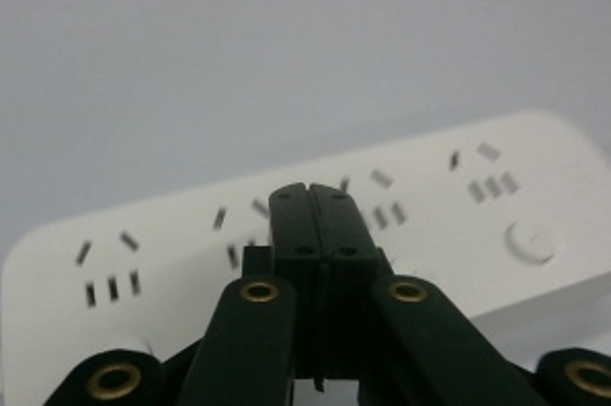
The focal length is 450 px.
Placing a thin print of this photo face up on a lightbox and looking down, which side would the power strip appear on: right or left?
Right.

If this photo were cropped to just its left half, would most of the power strip survive the crop?
No.

Which vertical rule-of-thirds line is the round white button at (527, 236) farther from: left or right?
Left.

